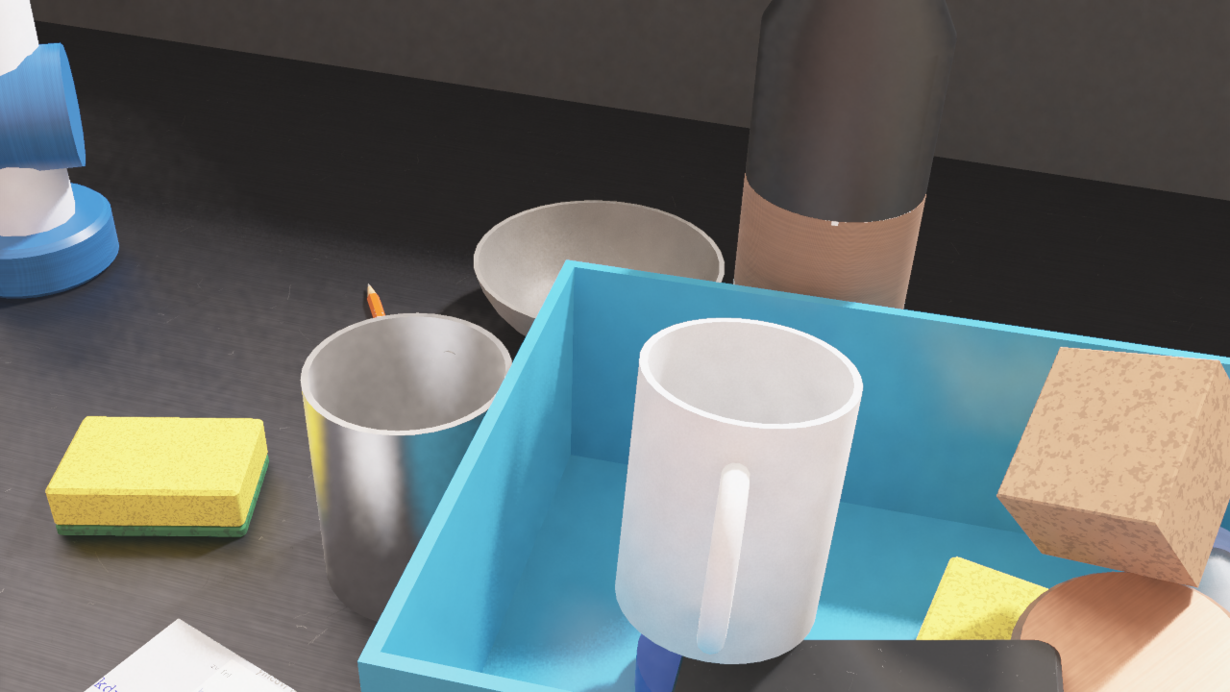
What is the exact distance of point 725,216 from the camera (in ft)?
2.939

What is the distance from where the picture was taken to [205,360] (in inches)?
28.63

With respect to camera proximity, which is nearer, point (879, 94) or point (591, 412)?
point (879, 94)

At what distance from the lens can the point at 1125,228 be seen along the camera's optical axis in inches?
35.55

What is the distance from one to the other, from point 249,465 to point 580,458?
17.0 centimetres

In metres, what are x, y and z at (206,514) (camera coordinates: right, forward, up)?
(-0.197, 0.597, -0.081)

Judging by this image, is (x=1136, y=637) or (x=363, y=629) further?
(x=363, y=629)

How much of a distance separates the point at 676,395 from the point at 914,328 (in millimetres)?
145

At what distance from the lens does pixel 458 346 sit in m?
0.578

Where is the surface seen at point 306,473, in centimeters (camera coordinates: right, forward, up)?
(-16.2, 64.8, -6.7)

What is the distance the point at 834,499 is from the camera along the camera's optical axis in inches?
17.73

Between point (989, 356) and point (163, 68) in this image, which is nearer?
point (989, 356)

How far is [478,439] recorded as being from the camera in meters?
0.486

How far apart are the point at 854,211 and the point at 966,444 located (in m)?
0.130

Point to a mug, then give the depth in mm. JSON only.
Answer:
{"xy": [391, 468], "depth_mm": 511}

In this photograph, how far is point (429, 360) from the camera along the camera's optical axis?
23.10 inches

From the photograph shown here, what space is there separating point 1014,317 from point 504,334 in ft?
1.073

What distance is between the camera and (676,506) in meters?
0.439
